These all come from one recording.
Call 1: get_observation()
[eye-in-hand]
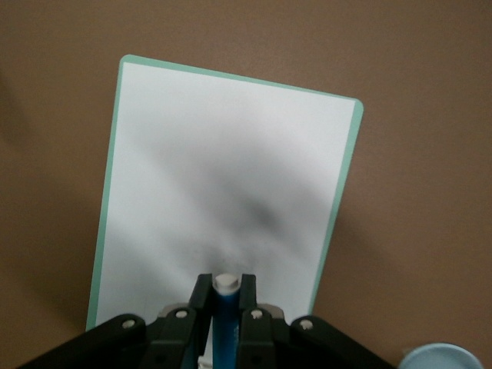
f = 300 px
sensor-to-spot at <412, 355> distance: 28.1 cm
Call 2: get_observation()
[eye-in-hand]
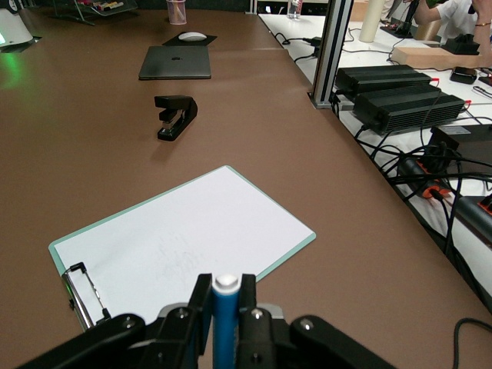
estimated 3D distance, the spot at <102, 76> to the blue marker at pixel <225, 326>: 93.0 cm
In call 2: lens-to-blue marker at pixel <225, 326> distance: 14.5 cm
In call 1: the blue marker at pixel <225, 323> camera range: 15.3 cm
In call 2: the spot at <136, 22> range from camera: 141.1 cm
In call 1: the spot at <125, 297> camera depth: 30.1 cm
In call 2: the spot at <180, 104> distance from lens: 62.4 cm
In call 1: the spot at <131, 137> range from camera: 27.8 cm
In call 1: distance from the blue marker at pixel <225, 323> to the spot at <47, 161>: 24.9 cm
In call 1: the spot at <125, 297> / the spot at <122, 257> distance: 4.3 cm
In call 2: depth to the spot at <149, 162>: 56.0 cm
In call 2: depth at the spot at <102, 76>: 87.5 cm
